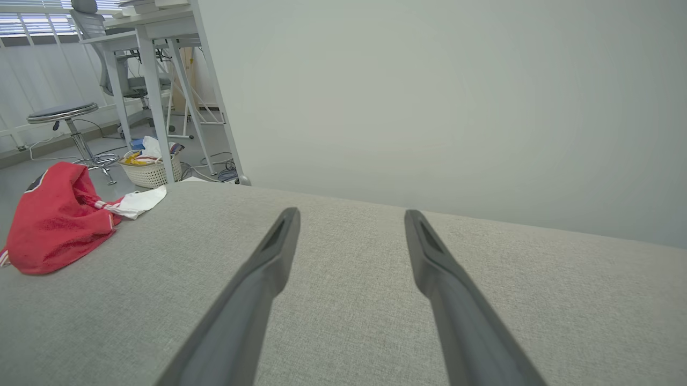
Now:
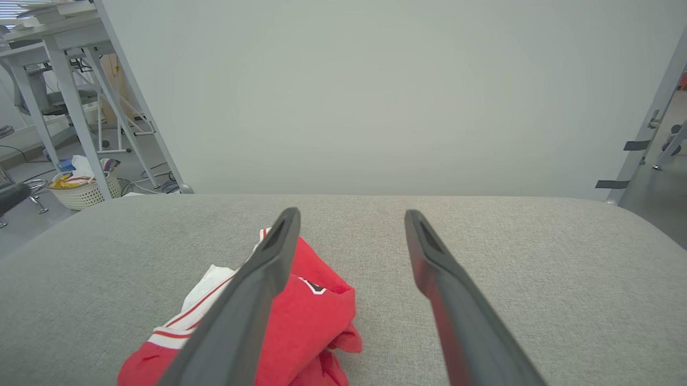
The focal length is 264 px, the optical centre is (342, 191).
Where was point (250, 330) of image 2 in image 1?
on the gripper
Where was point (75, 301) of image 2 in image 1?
[146, 279]
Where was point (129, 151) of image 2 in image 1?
[191, 138]
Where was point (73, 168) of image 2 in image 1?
[143, 148]
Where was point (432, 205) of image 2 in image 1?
[514, 234]
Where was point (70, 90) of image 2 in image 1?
[152, 77]
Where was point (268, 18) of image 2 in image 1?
[353, 21]
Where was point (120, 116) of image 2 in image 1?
[190, 104]
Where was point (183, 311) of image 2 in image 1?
hidden
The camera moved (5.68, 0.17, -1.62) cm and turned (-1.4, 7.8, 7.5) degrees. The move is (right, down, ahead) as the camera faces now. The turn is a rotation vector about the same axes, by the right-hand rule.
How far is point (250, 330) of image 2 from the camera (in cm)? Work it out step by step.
In image 1: it moves with the camera, so can't triangulate
Depth ~ 6.3 cm
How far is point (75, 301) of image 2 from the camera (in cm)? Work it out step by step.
In image 1: (146, 279)
Lens distortion: too large to triangulate
Depth ~ 31.4 cm
